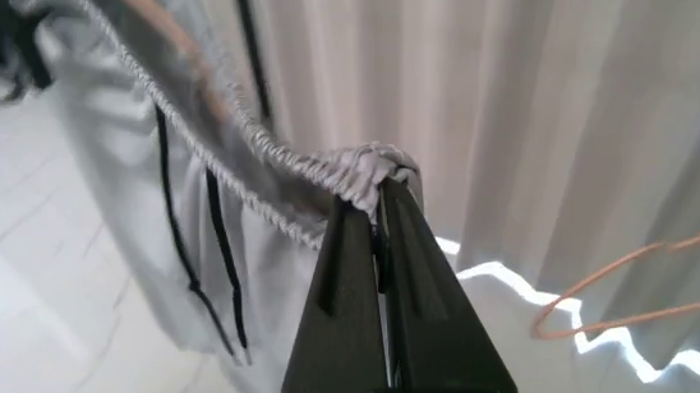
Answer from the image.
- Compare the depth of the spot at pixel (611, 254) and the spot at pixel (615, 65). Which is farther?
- The spot at pixel (611, 254).
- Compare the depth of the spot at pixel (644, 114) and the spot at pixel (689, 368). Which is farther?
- The spot at pixel (689, 368).
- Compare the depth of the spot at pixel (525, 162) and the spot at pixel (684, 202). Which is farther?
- The spot at pixel (525, 162).
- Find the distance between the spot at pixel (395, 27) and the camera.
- 1206 millimetres.
